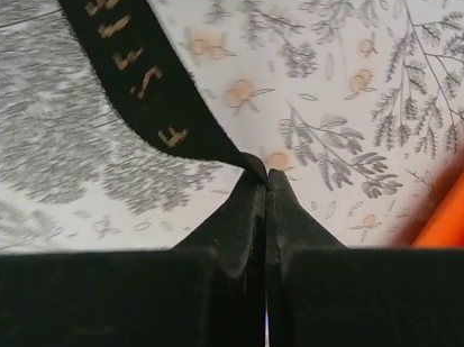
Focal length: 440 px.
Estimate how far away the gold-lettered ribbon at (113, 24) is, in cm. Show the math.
Physical size ≈ 3.1 cm
Edges: (82, 46), (147, 2)
Size in the image = √((147 - 82)² + (46 - 2)²) = 78 px
Depth = focal length × physical size / size in the image = 440 × 3.1 / 78 = 17.5 cm
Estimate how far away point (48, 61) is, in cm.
17.1
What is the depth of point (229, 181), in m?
0.228
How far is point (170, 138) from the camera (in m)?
0.204
